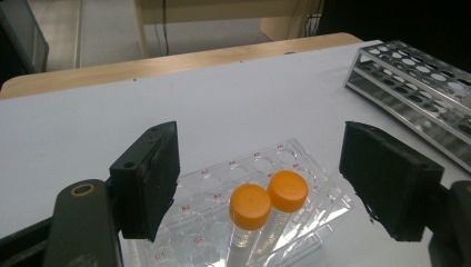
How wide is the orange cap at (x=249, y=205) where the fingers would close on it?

2.0 cm

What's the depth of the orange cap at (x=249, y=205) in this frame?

11.8 cm

